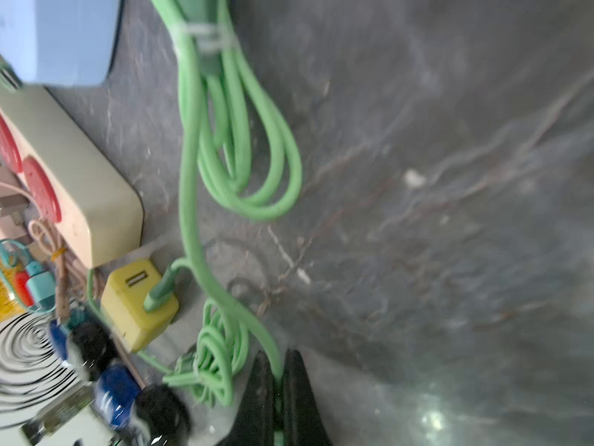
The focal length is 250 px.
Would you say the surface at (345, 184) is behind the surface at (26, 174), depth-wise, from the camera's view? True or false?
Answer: False
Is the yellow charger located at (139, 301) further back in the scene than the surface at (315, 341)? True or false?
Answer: True
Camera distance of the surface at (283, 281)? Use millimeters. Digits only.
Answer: 100
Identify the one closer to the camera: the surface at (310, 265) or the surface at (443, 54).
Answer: surface at (443, 54)
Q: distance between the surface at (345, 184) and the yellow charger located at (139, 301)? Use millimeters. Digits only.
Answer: 133
